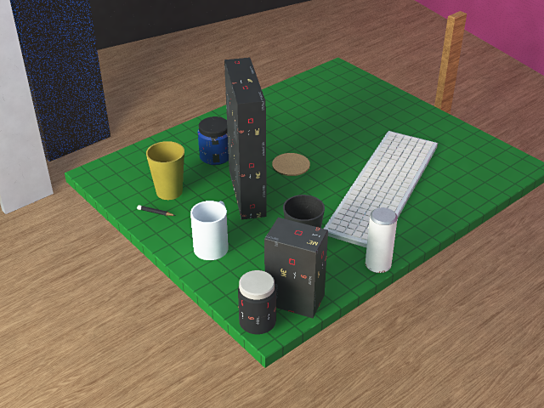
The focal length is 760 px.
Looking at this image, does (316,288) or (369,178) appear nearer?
(316,288)

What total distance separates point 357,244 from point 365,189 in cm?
17.9

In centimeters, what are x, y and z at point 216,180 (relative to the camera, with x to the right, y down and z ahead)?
(-13.1, -5.5, 179.0)

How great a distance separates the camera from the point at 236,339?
4.701 feet

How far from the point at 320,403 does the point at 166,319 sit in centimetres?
60.9

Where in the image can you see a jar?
(257, 302)

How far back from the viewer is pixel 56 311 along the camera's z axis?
8.496 feet

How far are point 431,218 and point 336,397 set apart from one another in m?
0.853

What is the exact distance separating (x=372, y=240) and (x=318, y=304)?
0.548 ft

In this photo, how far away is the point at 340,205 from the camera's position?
1.694 m

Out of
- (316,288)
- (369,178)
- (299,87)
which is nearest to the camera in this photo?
(316,288)

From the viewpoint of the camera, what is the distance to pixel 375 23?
4.360 metres

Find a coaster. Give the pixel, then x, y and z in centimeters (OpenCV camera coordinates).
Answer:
(291, 164), at (4.6, -9.5, 183.4)

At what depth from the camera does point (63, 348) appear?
2.462 m

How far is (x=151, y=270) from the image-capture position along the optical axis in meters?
2.747

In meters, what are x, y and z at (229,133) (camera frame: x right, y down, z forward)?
(-0.097, -0.158, 1.721)

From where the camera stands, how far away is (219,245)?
1.557 m

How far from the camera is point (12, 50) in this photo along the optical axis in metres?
2.682

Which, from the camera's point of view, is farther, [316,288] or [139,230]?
[139,230]
